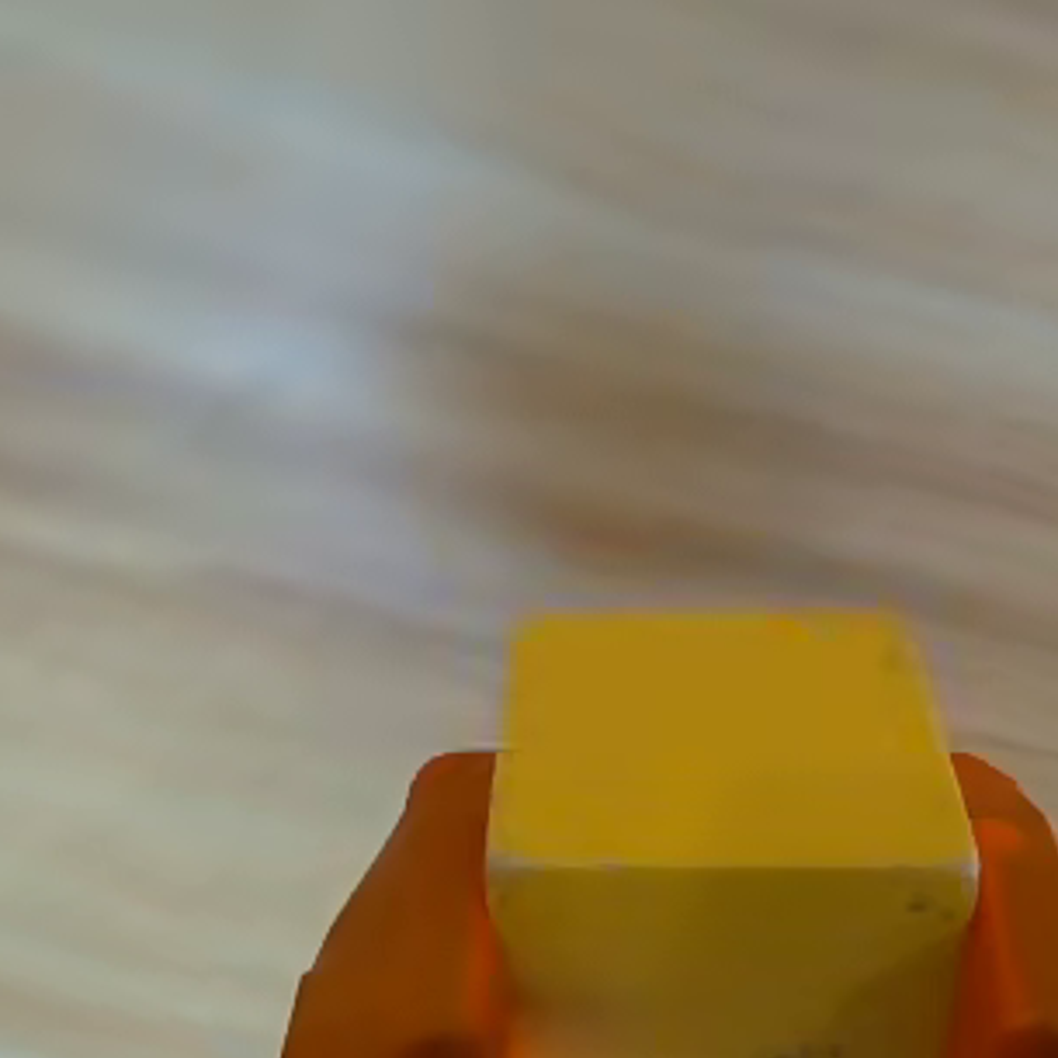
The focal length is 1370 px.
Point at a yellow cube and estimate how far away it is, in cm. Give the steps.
Pixel: (726, 841)
Edge pixels: (490, 874), (979, 874)
Apparent size = 979 - 490 = 489 px
Real size ≈ 4.3 cm
Depth = focal length * real size / apparent size = 1370 * 4.3 / 489 = 12.0 cm
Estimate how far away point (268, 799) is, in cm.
21.0
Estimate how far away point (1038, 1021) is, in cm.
10.6
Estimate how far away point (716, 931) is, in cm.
12.2
